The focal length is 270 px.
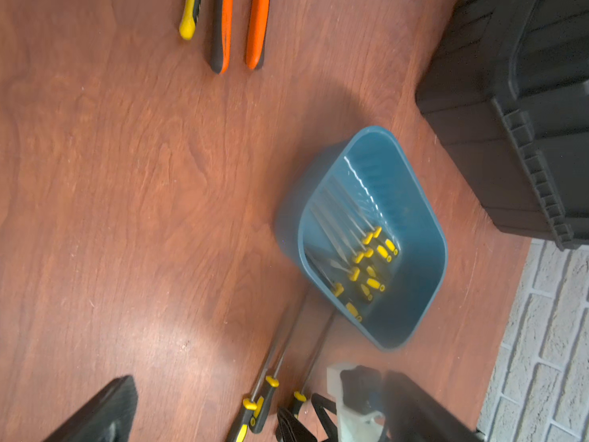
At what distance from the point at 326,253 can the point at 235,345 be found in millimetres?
154

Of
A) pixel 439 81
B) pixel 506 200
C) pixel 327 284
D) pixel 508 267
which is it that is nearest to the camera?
pixel 327 284

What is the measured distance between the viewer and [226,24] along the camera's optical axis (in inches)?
8.99

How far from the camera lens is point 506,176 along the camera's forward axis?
1.495ft

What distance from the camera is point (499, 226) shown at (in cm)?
61.0

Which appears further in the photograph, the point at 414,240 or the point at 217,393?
the point at 414,240

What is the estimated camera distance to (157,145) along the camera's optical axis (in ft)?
0.745

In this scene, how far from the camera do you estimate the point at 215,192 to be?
0.262 m

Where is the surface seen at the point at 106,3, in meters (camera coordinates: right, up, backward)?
(-0.146, 0.158, -0.196)

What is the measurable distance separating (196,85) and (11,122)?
14.1cm

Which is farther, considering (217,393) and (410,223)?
(410,223)

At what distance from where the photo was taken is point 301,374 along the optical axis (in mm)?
356

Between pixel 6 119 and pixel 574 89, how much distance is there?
1.637 ft

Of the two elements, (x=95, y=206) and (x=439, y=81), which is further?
(x=439, y=81)

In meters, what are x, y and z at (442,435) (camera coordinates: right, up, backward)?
(0.036, -0.050, -0.069)

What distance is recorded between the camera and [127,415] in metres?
0.078

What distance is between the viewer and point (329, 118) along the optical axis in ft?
1.099

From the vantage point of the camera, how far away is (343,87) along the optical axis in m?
0.342

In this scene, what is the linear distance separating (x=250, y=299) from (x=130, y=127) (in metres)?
0.201

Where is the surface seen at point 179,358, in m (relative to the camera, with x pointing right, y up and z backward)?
(-0.119, -0.133, -0.259)

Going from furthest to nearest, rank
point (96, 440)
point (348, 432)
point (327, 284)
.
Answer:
point (327, 284) → point (348, 432) → point (96, 440)

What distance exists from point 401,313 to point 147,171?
0.354 meters

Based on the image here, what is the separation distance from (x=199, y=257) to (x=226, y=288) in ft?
0.148
